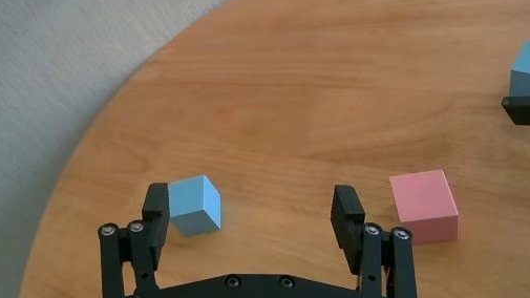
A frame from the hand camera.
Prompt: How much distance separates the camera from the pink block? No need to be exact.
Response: 234 mm

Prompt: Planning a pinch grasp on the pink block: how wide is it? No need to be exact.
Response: 30 mm

